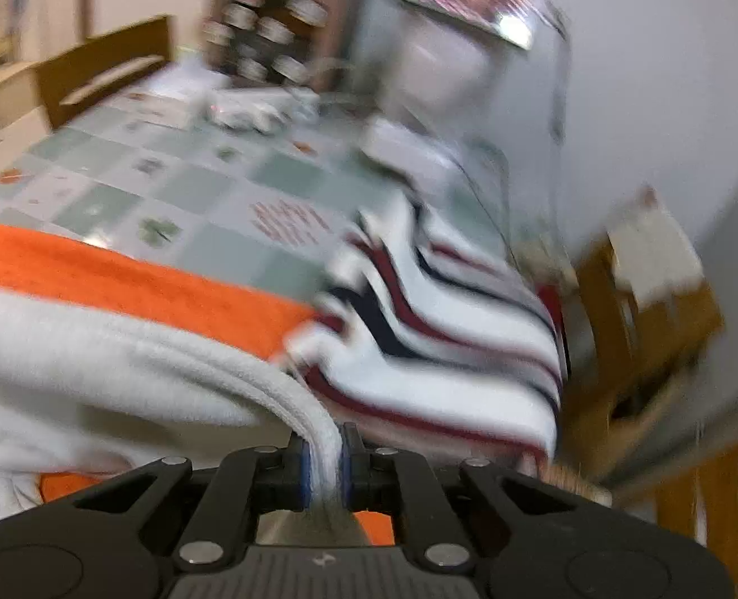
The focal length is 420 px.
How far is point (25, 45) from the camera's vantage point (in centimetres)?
165.0

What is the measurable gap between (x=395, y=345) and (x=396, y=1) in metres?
0.539

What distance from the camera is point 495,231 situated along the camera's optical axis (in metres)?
0.671

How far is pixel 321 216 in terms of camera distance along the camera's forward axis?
22.24 inches

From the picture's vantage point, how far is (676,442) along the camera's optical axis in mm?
816

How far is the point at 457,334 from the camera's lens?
1.074 feet

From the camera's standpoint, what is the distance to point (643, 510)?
2.267 ft

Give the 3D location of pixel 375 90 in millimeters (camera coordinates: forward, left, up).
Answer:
(870, -23, 474)

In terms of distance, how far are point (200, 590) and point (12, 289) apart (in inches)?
19.14

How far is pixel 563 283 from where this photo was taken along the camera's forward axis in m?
0.932

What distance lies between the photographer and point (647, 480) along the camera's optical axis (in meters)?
0.858

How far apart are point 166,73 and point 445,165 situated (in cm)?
49.8

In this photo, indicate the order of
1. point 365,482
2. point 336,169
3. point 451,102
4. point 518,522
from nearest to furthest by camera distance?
point 518,522
point 365,482
point 451,102
point 336,169

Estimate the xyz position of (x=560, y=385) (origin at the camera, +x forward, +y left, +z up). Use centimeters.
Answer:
(32.9, -16.6, -7.0)

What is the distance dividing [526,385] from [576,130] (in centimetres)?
82.4

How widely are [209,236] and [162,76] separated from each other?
14.44 inches

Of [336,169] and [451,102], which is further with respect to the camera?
[336,169]

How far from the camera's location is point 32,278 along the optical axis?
1.193ft

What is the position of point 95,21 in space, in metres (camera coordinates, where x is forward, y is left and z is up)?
(0.854, 0.786, 0.871)

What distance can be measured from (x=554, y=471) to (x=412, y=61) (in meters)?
0.816

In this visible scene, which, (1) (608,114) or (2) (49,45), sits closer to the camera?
(1) (608,114)

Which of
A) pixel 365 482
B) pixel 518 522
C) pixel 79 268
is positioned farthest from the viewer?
pixel 79 268

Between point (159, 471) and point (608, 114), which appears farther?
point (608, 114)
